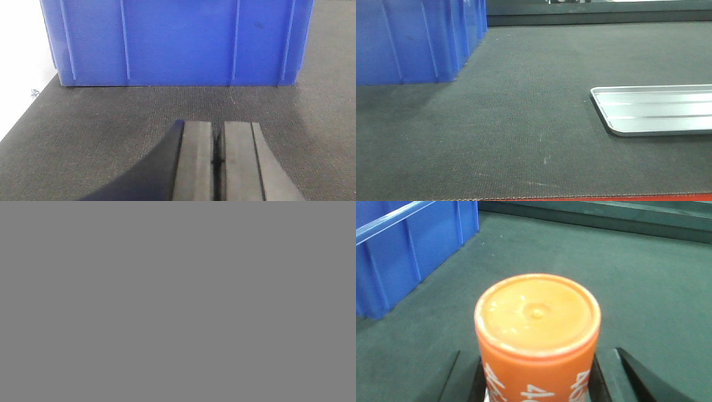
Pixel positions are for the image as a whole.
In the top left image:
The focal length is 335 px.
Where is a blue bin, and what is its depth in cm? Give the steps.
Location: (176, 19)
Endpoints: (41, 7), (312, 7)
Apparent size = 312 − 41 = 271 px
True size ≈ 31.5 cm
Depth = focal length × true size / apparent size = 335 × 31.5 / 271 = 38.9 cm
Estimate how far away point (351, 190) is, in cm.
28.8
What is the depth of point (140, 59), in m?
0.417
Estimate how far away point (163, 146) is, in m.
0.105
